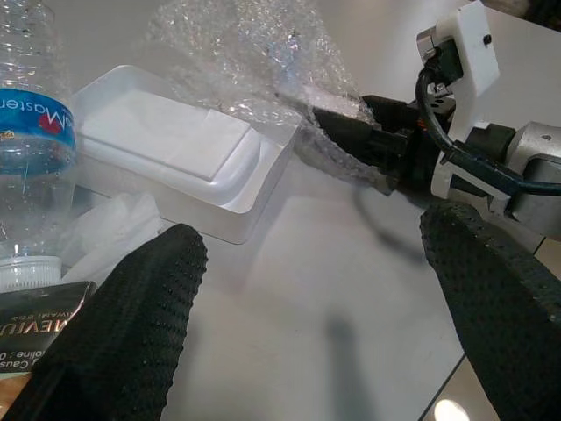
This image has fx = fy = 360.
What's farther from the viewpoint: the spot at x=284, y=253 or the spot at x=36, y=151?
The spot at x=284, y=253
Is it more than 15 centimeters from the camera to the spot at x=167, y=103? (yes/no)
Yes
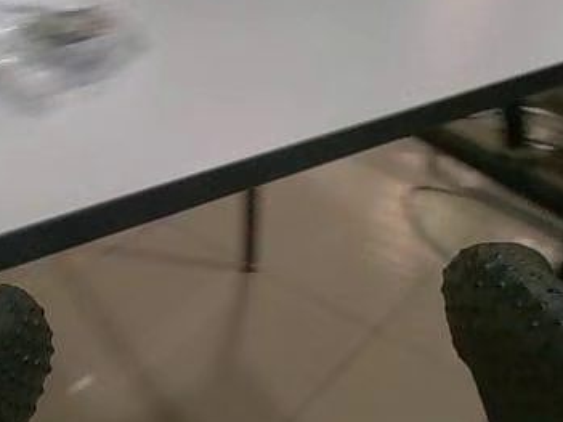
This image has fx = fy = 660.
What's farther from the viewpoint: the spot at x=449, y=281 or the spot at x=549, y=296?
The spot at x=449, y=281
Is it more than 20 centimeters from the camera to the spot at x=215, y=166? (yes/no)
Yes
